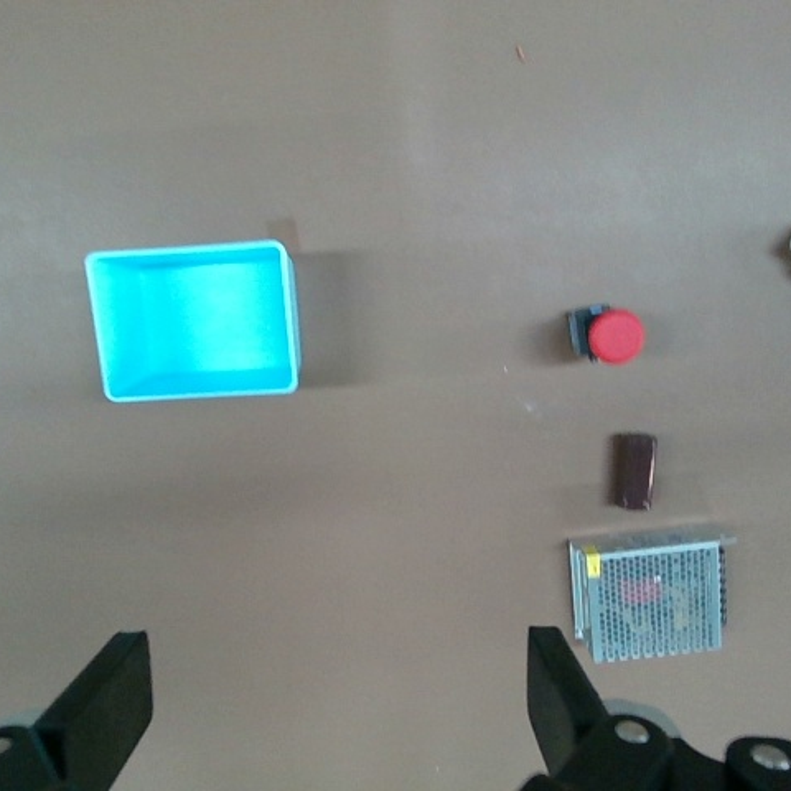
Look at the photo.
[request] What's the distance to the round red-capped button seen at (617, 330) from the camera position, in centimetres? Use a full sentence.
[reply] The camera is separated from the round red-capped button seen at (617, 330) by 45.2 cm.
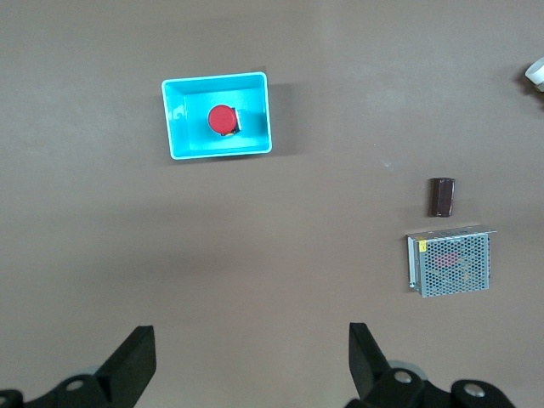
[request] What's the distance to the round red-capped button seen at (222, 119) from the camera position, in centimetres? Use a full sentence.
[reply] The camera is separated from the round red-capped button seen at (222, 119) by 45.0 cm.
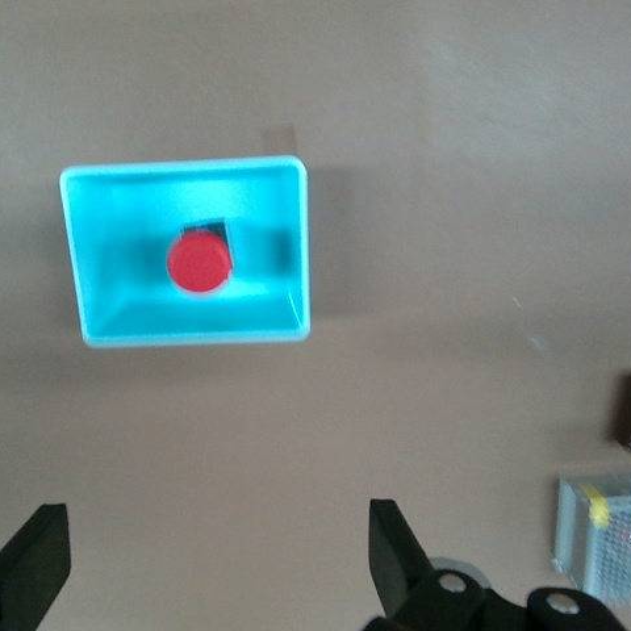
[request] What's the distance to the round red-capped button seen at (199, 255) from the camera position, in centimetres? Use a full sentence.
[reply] The camera is separated from the round red-capped button seen at (199, 255) by 30.1 cm.
